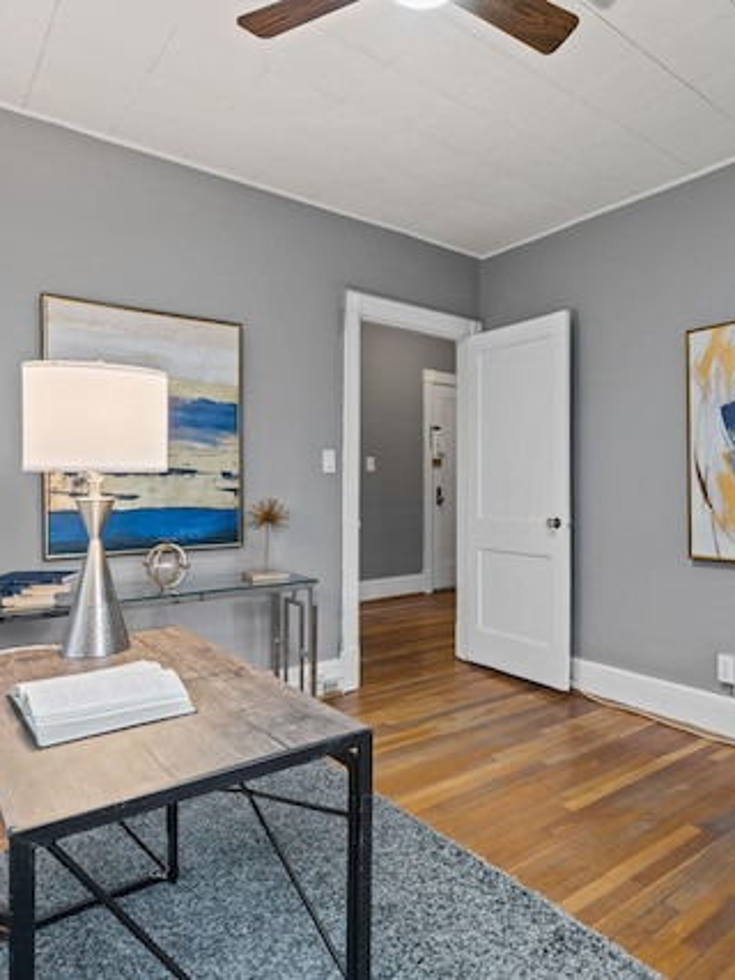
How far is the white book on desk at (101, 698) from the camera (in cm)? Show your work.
Edge pixels: (21, 717), (183, 681)
True size ≈ 31.7 cm
Apparent size = √((183 − 21)² + (717 − 681)²) = 166 px
Focal length ≈ 690 px
Depth = focal length × true size ÷ apparent size = 690 × 31.7 ÷ 166 = 131.8 cm
